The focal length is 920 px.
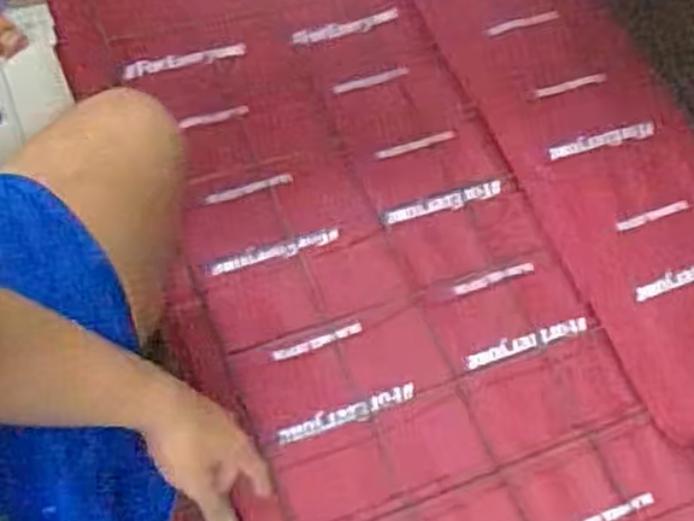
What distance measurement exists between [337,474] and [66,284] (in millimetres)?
363

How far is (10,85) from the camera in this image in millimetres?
1356

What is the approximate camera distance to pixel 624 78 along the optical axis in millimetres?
1136

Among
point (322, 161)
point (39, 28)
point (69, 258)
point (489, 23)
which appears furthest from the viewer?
point (39, 28)

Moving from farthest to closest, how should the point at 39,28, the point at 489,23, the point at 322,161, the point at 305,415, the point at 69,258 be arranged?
the point at 39,28 > the point at 489,23 > the point at 322,161 > the point at 305,415 > the point at 69,258

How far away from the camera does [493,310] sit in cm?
99.6

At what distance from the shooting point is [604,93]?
112.7 cm

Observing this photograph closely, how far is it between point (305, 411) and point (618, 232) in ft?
1.368

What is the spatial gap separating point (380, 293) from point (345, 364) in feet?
0.296

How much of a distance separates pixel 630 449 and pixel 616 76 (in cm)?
46.5

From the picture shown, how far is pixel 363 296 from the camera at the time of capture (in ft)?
3.202

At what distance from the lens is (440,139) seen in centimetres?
109.5

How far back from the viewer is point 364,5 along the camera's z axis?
1.144 meters

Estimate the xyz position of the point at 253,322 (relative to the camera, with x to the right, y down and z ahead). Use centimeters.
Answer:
(-9.6, 6.4, 94.1)

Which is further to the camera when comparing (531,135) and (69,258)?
(531,135)

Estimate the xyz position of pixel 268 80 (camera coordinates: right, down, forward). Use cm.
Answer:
(-9.4, -21.4, 108.7)

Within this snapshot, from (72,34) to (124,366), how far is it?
62.8cm

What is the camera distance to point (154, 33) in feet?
3.564

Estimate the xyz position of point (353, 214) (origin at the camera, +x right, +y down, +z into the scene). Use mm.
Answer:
(7, -52, 1023)

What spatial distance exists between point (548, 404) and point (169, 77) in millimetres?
558

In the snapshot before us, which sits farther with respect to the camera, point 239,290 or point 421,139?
point 421,139

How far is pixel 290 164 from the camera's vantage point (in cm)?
103.3
